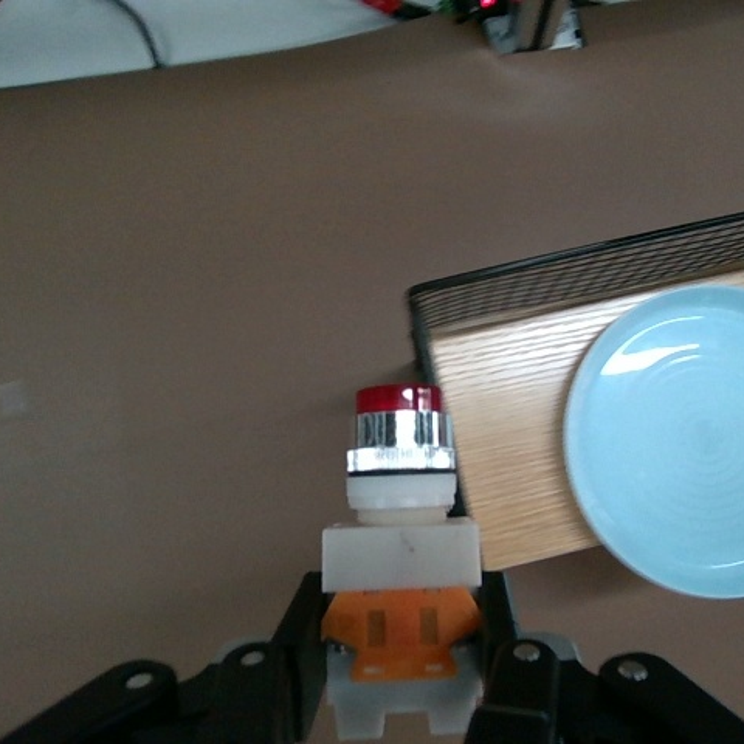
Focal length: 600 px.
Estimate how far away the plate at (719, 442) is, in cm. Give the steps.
Physical size ≈ 19.3 cm
Opposite edges: (717, 285), (717, 597)
Size in pixels = 597 − 285 = 312 px
Depth = focal length × physical size / size in pixels = 600 × 19.3 / 312 = 37.1 cm
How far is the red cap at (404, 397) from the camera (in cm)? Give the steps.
Physical size ≈ 2.2 cm
Opposite edges: (356, 398), (440, 397)
Size in pixels = √((440 − 356)² + (398 − 397)²) = 84 px
Depth = focal length × physical size / size in pixels = 600 × 2.2 / 84 = 15.7 cm
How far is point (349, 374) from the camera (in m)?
0.527
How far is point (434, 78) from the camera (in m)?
0.555
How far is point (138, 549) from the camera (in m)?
0.505
